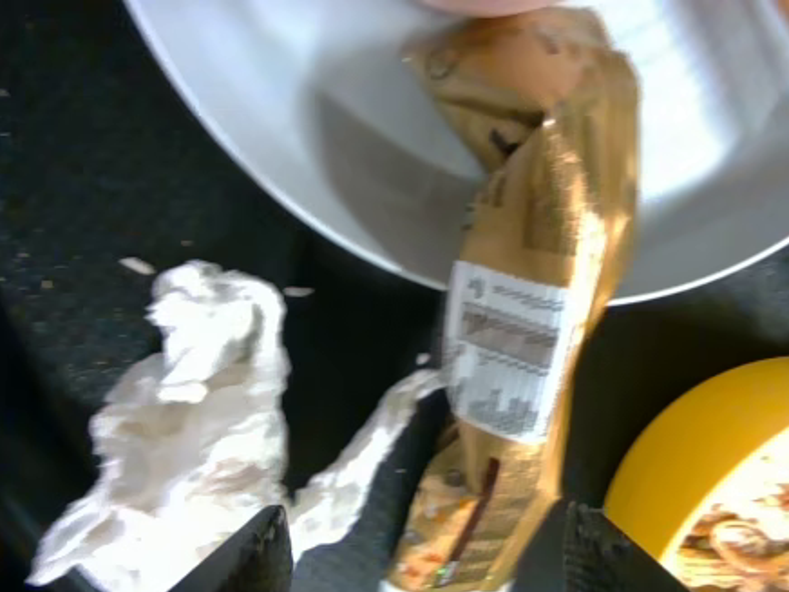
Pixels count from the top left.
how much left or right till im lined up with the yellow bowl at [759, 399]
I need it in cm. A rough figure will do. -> 8 centimeters right
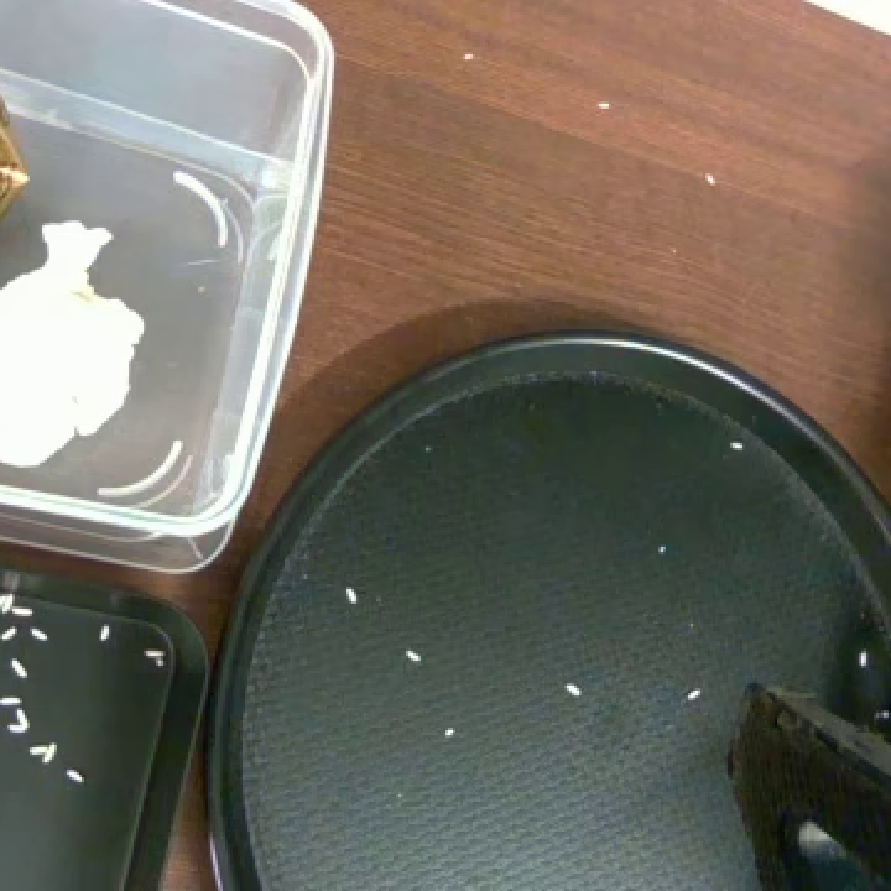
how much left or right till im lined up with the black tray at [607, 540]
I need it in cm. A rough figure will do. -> 12 centimeters right
